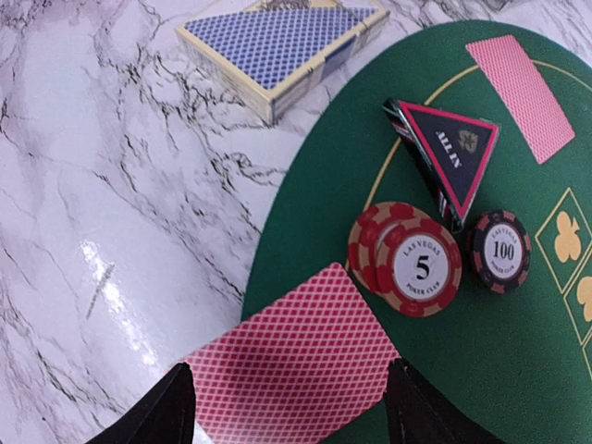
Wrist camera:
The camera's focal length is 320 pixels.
1. my fingertips and the card located at (301, 369): how far apart?
1.1 inches
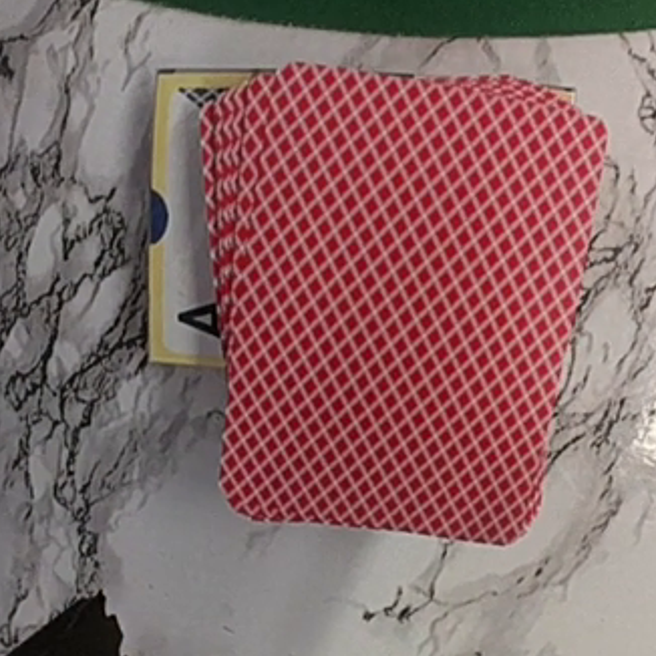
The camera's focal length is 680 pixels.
2. my fingertips and the pink-red-backed card deck located at (403, 218): how far apart?
2.9 inches
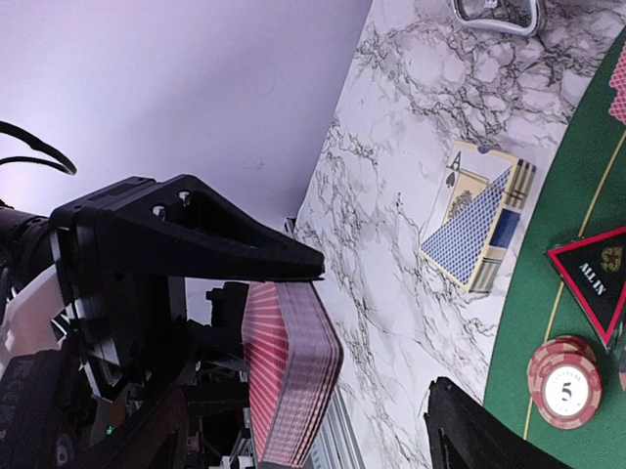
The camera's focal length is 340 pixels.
3. my fingertips and the triangular all-in marker located at (590, 264): how far apart?
5.8 inches
